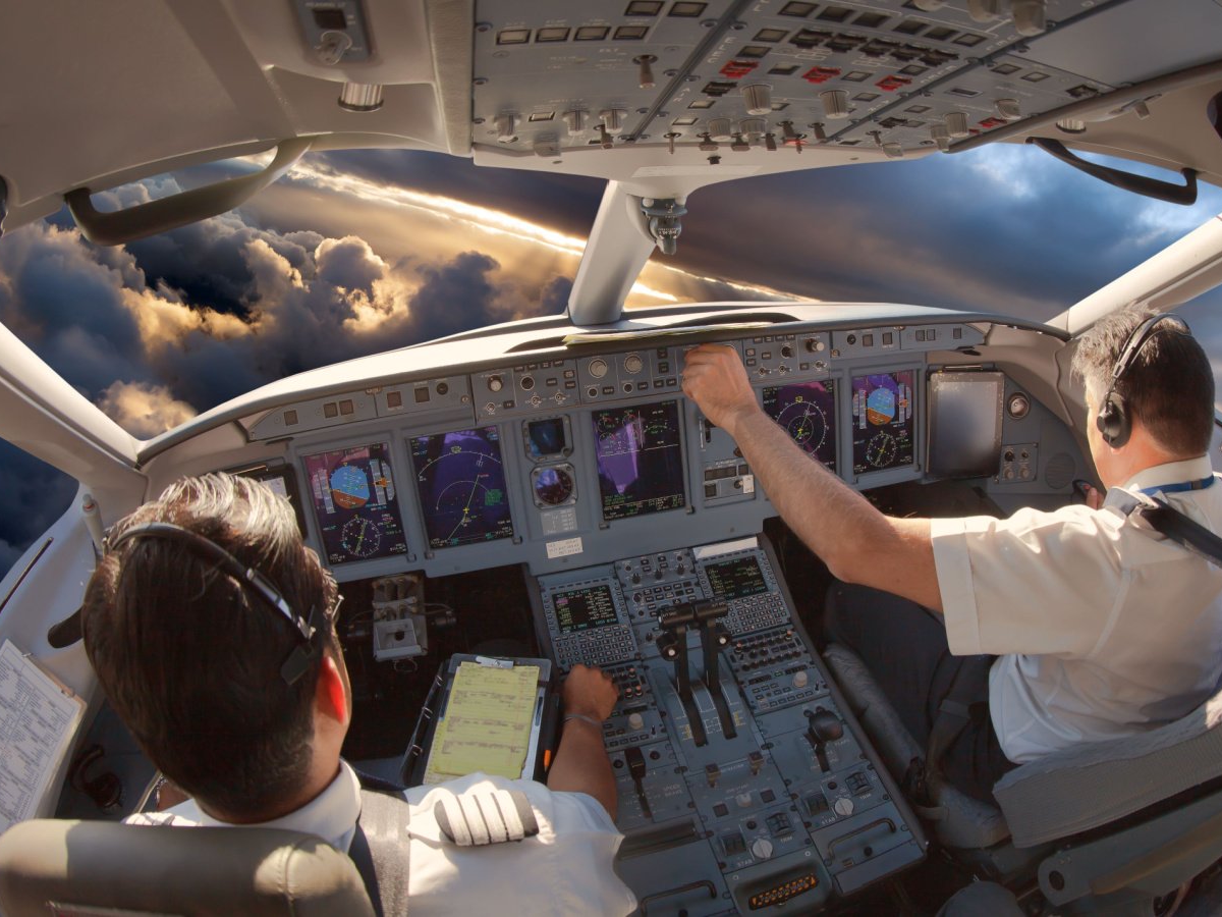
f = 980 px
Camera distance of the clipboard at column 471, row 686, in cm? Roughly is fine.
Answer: 141 cm
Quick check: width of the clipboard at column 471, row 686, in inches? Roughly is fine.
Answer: 10 in
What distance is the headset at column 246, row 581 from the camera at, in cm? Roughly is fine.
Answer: 68 cm
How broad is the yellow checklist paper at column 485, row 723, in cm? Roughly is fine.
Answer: 13 cm
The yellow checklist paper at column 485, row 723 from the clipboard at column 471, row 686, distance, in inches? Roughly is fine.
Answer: 3 in
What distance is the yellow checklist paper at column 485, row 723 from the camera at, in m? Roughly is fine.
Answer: 1.34 m
